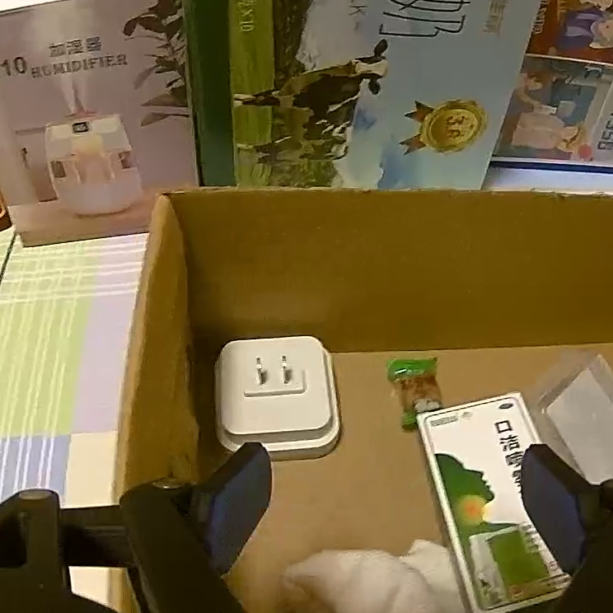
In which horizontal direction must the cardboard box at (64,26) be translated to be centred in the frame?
right
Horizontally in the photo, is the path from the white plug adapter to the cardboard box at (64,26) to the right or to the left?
left
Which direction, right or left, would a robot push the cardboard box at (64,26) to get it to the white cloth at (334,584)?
right
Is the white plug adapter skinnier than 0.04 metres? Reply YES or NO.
NO
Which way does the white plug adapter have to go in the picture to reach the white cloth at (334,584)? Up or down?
down
